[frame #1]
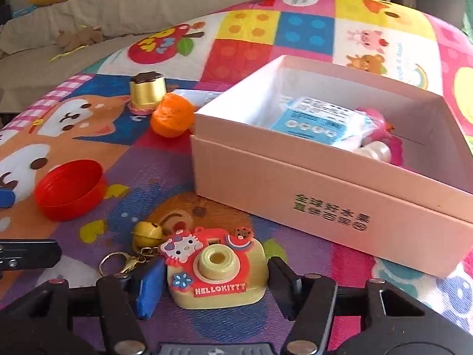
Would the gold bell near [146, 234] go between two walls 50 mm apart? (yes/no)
Yes.
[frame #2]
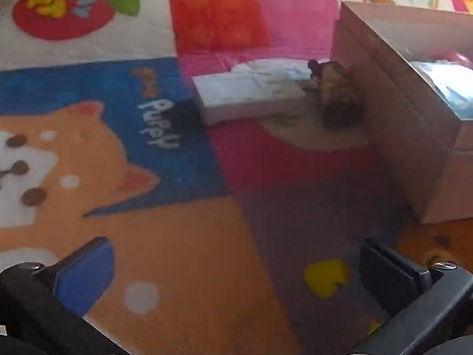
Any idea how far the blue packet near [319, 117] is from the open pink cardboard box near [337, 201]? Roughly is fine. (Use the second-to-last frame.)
~87 mm
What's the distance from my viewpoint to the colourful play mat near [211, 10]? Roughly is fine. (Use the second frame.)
416 mm from the camera.
